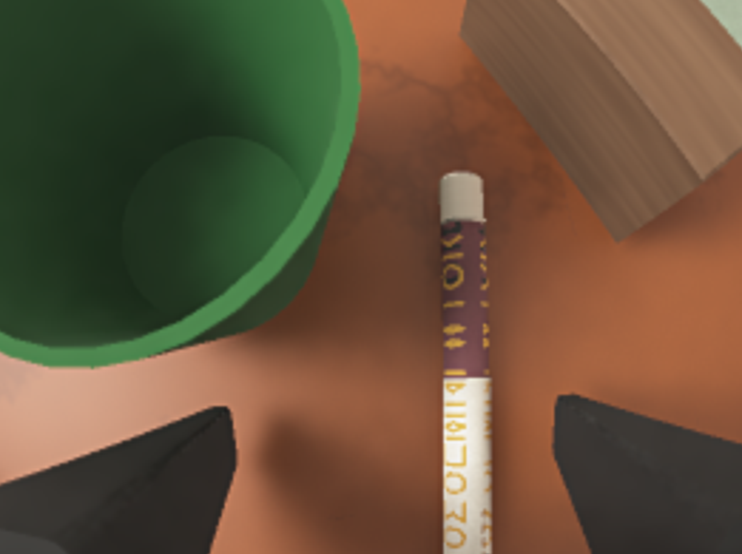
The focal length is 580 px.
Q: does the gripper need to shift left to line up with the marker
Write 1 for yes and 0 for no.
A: 0
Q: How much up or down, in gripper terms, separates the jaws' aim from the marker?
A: 6 mm up
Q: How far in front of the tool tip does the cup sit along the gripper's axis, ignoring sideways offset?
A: 26 mm
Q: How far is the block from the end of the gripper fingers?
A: 104 mm
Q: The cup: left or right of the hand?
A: Left
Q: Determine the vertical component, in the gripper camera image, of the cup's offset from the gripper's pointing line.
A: 73 mm up
